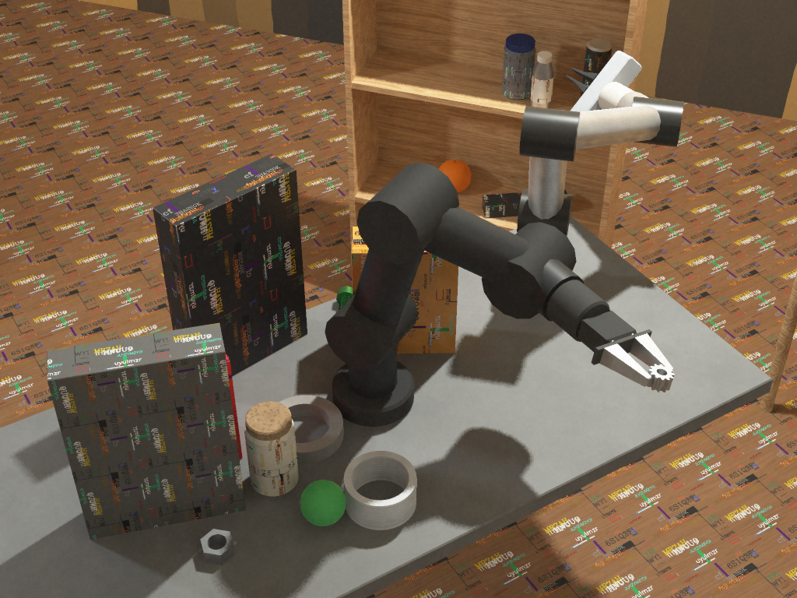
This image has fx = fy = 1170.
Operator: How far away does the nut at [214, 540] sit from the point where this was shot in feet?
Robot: 4.9
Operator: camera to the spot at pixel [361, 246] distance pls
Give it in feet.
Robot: 5.5
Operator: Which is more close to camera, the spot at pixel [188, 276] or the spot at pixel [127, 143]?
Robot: spot at pixel [188, 276]
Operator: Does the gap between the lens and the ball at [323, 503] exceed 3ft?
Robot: Yes.
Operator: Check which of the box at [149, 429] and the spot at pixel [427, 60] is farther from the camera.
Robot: spot at pixel [427, 60]
